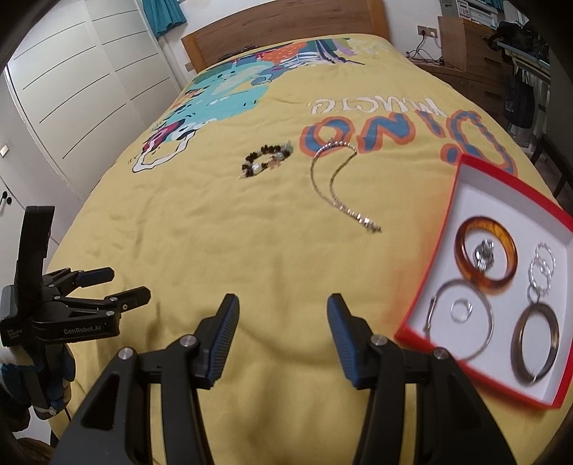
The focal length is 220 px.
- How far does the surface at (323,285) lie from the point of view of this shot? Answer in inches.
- 6.9 in
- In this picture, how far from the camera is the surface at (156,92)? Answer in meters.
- 1.289 m
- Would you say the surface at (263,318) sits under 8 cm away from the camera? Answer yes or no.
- No
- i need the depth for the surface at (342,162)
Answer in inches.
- 10.2 in
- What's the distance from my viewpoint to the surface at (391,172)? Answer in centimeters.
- 22.7 cm
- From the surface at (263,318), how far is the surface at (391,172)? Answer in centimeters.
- 21.1 cm
